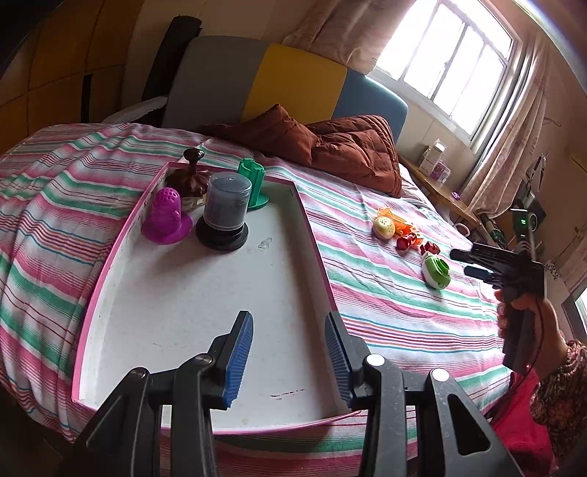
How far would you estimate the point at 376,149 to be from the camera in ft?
1.866

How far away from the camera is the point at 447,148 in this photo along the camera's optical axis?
3.969 feet

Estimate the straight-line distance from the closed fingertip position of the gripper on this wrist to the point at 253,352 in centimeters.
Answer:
5.6

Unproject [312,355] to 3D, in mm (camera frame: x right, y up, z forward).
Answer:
(19, -82, 174)

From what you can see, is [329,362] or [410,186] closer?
[329,362]

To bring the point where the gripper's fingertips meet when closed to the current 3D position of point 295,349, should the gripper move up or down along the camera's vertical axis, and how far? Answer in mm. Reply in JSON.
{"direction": "down", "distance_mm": 41}

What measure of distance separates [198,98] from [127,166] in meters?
0.745

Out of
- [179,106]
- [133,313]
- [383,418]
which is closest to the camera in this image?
[383,418]

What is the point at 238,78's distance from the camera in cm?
72.8

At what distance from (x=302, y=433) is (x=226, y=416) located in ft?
0.187

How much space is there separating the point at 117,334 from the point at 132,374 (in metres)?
0.098

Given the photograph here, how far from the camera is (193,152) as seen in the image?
0.716 feet

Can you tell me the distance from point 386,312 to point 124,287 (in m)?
0.277

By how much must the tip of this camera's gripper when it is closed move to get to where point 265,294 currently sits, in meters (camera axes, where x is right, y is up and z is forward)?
(-0.021, 0.000, 0.072)

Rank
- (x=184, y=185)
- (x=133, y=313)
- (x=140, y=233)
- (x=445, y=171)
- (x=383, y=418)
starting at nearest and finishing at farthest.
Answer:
1. (x=383, y=418)
2. (x=133, y=313)
3. (x=140, y=233)
4. (x=184, y=185)
5. (x=445, y=171)

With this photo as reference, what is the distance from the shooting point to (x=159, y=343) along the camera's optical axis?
138 millimetres

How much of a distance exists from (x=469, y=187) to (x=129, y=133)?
200.9cm

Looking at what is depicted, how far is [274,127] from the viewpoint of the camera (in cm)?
40.3

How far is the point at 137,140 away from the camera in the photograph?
1.132 feet

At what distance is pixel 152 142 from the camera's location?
0.352 meters

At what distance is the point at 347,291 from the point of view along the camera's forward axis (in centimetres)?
24.7

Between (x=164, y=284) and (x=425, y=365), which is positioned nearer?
(x=164, y=284)

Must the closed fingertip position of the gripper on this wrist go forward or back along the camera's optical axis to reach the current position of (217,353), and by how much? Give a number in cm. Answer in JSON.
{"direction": "back", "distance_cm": 4.9}

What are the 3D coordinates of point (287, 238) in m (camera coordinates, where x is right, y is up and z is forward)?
(-0.002, 0.022, 0.268)

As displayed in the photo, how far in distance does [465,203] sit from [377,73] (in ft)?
3.834

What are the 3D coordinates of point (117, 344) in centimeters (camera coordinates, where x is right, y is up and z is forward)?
(-12.7, -6.5, 12.3)

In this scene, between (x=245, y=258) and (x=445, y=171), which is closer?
(x=245, y=258)
